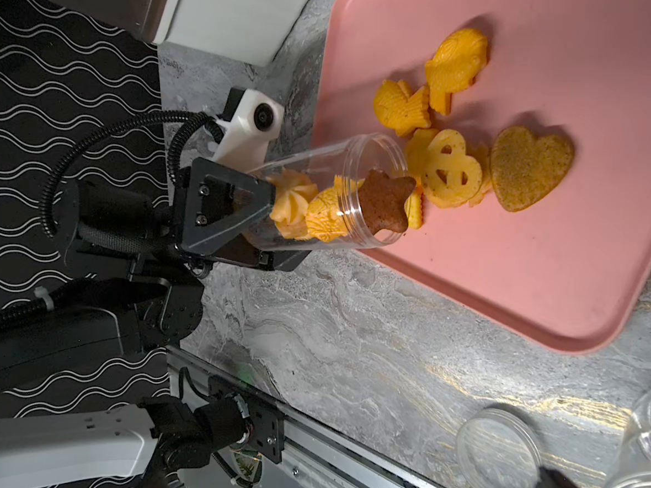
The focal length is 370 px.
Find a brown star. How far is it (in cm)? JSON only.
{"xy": [384, 204], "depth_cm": 23.0}
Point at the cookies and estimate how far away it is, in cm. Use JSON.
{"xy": [302, 213], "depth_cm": 24.9}
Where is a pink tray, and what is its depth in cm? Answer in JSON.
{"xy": [588, 216], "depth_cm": 23.4}
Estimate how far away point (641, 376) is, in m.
0.226
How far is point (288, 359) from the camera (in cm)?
48.2
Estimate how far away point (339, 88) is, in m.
0.366
